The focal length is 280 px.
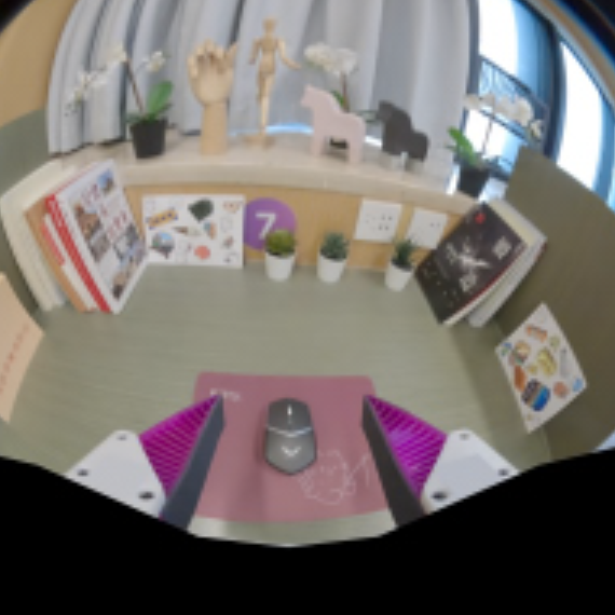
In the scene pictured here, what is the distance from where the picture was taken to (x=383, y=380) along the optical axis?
430mm

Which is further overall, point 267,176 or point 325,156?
point 325,156

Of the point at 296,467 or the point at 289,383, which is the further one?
the point at 289,383

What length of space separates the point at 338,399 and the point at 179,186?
1.534 ft

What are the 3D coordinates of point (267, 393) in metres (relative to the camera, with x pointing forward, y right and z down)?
(0.386, -0.056, 0.122)

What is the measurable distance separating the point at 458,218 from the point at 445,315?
227 millimetres

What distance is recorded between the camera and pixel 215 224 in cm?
51.9

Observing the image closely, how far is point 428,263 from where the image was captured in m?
0.613

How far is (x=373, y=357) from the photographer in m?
0.461

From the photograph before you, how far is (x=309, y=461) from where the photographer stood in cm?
29.8

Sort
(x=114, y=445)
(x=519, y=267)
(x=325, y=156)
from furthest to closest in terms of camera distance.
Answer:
(x=325, y=156)
(x=519, y=267)
(x=114, y=445)

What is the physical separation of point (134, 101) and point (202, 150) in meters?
0.363

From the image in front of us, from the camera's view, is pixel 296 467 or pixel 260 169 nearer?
pixel 296 467

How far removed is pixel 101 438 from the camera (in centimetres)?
27.8

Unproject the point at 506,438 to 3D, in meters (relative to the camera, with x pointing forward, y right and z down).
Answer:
(0.357, 0.353, 0.235)

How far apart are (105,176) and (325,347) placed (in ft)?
1.654

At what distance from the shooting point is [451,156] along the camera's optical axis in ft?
2.715

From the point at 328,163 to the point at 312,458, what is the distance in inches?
19.99

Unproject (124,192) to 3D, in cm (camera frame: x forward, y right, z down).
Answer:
(44.6, -36.5, -22.7)

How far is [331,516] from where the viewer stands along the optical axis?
10.69 inches

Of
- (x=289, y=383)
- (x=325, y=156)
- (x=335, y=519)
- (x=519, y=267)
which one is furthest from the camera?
(x=325, y=156)

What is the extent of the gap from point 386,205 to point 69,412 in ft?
2.220

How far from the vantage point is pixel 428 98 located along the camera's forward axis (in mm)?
647
